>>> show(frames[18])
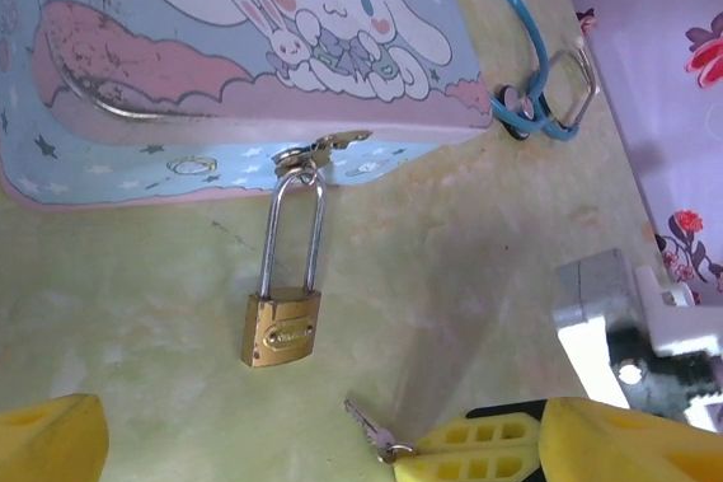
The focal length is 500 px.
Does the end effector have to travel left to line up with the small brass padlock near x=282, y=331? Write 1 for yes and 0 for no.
1
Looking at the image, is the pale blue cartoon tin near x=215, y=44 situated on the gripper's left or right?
Left, that's it.
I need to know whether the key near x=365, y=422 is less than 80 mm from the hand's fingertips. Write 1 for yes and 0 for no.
0
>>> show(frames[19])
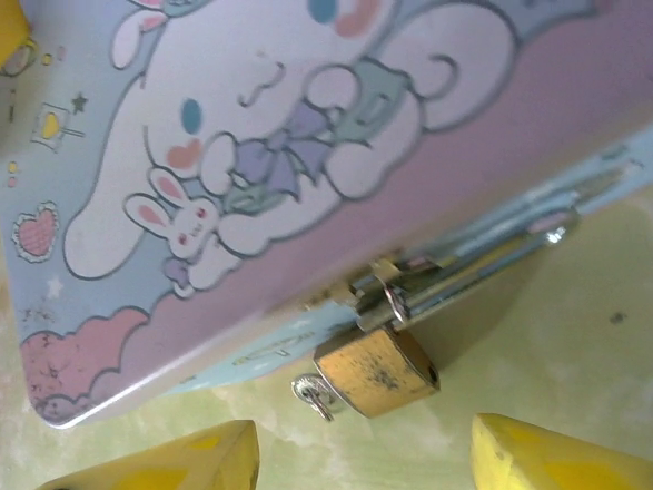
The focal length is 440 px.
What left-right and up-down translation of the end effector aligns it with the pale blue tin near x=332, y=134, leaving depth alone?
Go 6 mm to the left and 62 mm up.
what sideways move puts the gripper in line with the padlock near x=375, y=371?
Around 3 mm to the right.
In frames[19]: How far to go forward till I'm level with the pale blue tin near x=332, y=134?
Roughly 9 mm ahead of the tips.
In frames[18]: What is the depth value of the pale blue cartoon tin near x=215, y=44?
Roughly 122 mm from the viewpoint.
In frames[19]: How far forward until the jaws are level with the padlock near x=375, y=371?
Roughly 22 mm ahead of the tips.
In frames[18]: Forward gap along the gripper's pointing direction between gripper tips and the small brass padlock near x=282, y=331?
About 72 mm along the axis.
